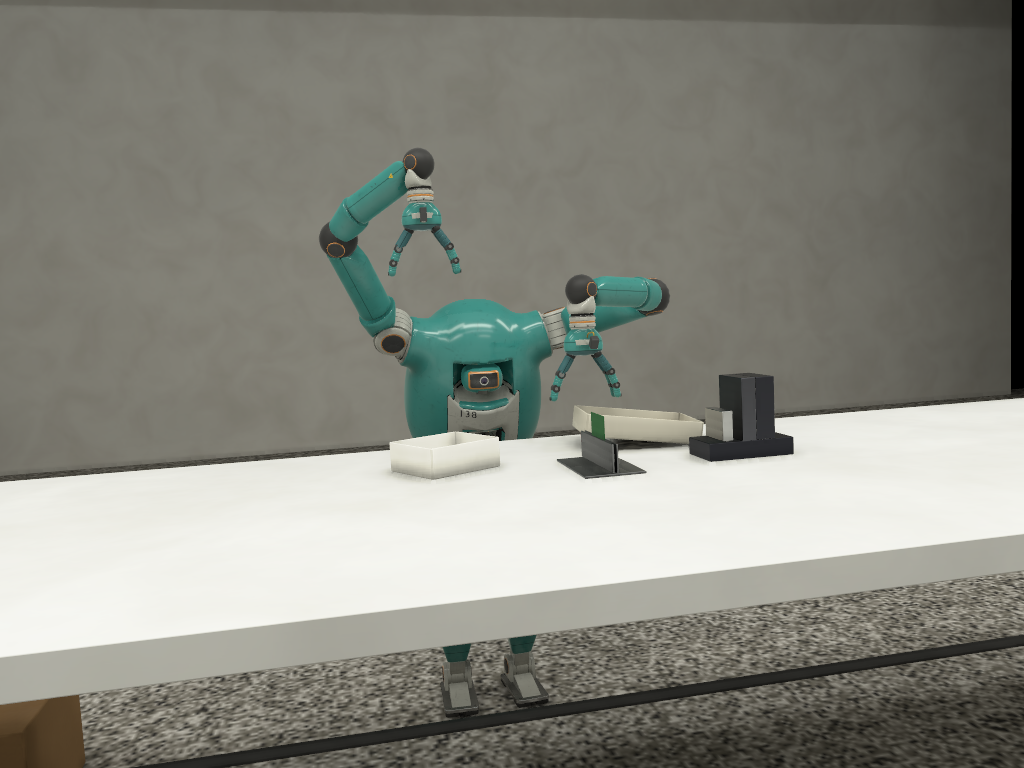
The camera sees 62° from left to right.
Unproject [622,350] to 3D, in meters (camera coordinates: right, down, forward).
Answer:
(1.023, -0.310, 7.901)

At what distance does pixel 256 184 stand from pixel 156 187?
0.786 metres

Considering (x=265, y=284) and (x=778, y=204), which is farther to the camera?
(x=778, y=204)

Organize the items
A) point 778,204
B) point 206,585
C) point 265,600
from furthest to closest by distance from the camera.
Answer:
point 778,204
point 206,585
point 265,600

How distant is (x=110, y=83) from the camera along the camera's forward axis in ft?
22.386

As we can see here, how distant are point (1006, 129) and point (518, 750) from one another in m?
8.802

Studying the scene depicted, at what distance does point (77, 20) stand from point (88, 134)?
88.2 cm

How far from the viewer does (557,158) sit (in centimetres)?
763.5

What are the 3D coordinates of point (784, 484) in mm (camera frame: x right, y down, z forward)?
(458, 169, 1435)

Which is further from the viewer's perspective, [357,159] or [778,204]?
[778,204]

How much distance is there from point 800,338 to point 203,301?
18.031 ft

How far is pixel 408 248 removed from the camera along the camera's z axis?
292.04 inches

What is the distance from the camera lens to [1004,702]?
2.331 metres

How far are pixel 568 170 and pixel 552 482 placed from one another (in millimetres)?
6483

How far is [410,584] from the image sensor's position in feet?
3.292

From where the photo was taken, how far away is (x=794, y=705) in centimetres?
237.3

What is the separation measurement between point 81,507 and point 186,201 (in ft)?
19.844

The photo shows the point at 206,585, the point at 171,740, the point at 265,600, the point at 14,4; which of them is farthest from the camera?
the point at 14,4

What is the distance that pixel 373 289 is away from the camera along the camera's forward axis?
7.089ft

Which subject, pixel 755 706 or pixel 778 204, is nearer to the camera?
pixel 755 706

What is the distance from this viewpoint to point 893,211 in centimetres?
838.2

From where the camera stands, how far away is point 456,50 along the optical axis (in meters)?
7.376

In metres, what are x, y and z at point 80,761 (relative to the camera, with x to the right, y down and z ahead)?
(-1.116, 0.976, 2.207)
